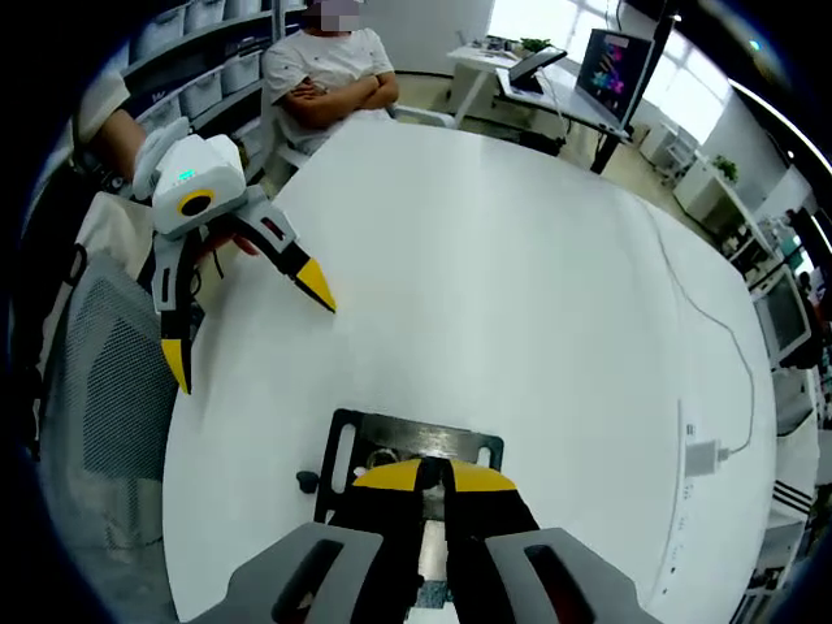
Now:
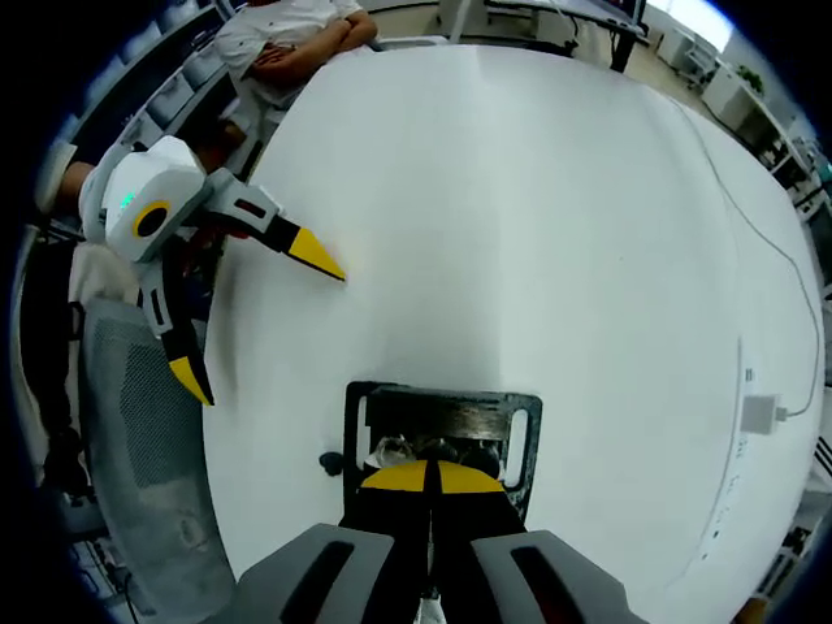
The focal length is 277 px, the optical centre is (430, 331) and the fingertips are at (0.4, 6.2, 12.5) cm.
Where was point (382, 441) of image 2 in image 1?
[372, 455]
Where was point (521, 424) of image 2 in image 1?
[485, 459]
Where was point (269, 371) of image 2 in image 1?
[250, 384]
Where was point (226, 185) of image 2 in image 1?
[259, 201]
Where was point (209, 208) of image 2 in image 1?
[239, 216]
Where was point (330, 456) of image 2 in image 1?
[305, 474]
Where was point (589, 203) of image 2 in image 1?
[554, 284]
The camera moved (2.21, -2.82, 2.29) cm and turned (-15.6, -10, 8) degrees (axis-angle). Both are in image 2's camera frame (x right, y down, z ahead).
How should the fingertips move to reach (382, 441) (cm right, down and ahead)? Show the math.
In image 1: (372, 455)
Lens distortion: small
Corrected for the turn = (372, 455) rotated by (15.6, 10, -8) degrees = (435, 374)
Disparity in y = 374 - 441 = -67 px
Pixels from centre = 374 - 331 = 43 px
Depth = (focal length · move down - pixels from centre · move ahead) / disparity = (277 · (-2.82) - 43 · 2.29) / (-67) = (-781.14 - 98.47) / (-67) = -879.61 / (-67) = 13.1 cm
Right of the camera ≈ -2.4 cm
Down from the camera ≈ 5.6 cm
From the fingertips = (right, down, depth) - fingertips = (-2.4, 5.6, 13.1) - (0.4, 6.2, 12.5) = (-2.8, -0.6, 0.6) cm
Between the fingers? maybe
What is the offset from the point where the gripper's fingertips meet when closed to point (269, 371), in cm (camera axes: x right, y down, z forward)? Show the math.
In image 1: (250, 384)
Lens distortion: too large to triangulate
Depth by eye ≈ 20.6 cm
Right of the camera ≈ -13.8 cm
Down from the camera ≈ 3.4 cm
From the fingertips = (right, down, depth) - fingertips = (-13.8, 3.4, 20.6) - (0.4, 6.2, 12.5) = (-14.2, -2.8, 8.1) cm
Between the fingers? no
